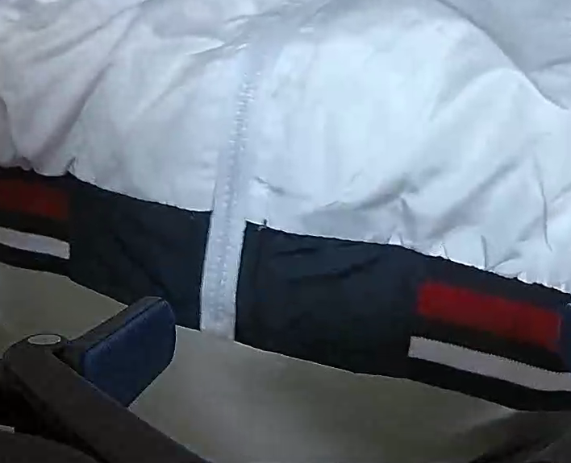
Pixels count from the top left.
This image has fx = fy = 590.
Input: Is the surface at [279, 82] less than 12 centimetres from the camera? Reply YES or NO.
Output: NO.
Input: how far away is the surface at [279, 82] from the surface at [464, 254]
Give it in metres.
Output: About 0.089 metres.
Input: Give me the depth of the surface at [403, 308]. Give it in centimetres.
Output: About 21.1 centimetres.
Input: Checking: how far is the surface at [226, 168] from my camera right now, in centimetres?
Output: About 21.5 centimetres.
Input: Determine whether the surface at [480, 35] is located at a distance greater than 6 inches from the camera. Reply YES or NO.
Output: YES.
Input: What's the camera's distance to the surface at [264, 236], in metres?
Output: About 0.217 metres.
